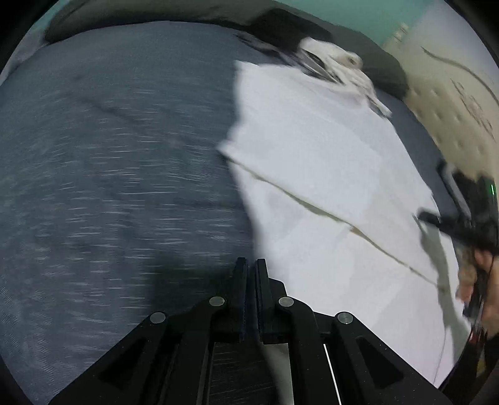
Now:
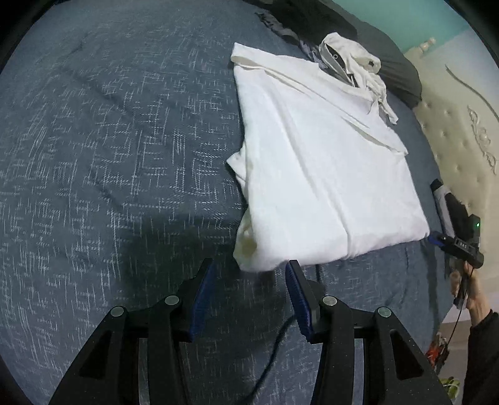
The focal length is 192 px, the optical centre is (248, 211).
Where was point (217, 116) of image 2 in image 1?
[207, 121]
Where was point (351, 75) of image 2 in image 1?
[334, 74]
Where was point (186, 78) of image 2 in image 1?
[175, 93]
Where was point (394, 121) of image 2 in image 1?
[388, 114]
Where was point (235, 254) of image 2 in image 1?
moved
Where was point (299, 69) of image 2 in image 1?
[282, 76]
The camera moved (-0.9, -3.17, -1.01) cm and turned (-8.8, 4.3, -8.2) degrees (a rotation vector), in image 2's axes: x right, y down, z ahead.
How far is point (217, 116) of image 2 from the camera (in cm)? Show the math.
Match in image 1: (207, 121)
Lens distortion: too large to triangulate
Estimated depth ≈ 16.4 cm
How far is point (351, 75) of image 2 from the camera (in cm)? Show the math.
Match in image 1: (334, 74)
Lens distortion: too large to triangulate
Estimated depth ≈ 32.8 cm
